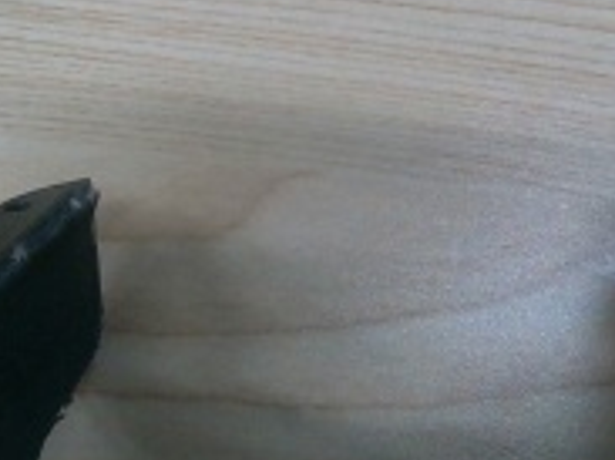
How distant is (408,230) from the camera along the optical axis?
0.11m

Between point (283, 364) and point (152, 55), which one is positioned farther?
point (152, 55)

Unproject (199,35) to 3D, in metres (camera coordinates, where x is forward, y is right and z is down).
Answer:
(0.126, -0.019, -0.034)

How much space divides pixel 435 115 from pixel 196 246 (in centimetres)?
4.4

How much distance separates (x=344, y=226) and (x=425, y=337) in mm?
20

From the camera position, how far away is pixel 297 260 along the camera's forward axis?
0.11 m

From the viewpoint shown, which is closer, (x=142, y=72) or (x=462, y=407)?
(x=462, y=407)

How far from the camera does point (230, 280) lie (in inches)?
4.21

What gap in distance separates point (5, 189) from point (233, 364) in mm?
46

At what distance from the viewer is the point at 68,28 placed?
127mm

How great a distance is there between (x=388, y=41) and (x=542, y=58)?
27mm

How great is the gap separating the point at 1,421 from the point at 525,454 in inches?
2.54

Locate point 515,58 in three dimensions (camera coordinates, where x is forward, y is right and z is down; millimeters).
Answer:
(124, 36, -29)

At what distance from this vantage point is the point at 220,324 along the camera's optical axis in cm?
10.4

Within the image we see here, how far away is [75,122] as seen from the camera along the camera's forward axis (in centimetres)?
11.8

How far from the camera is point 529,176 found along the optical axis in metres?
0.11

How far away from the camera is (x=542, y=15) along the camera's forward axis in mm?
128

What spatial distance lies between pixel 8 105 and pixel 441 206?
7.3cm

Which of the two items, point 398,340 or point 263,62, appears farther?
point 263,62

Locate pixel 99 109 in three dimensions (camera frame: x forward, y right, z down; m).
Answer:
(0.120, -0.034, -0.020)

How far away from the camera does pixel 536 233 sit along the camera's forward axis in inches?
4.33
